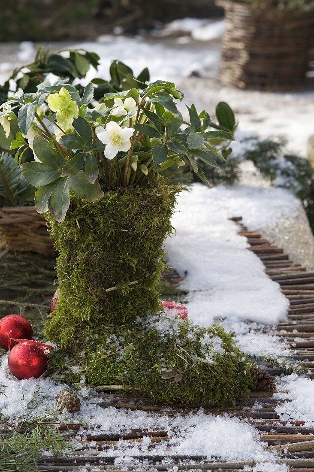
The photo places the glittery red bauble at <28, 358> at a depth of 4 ft.
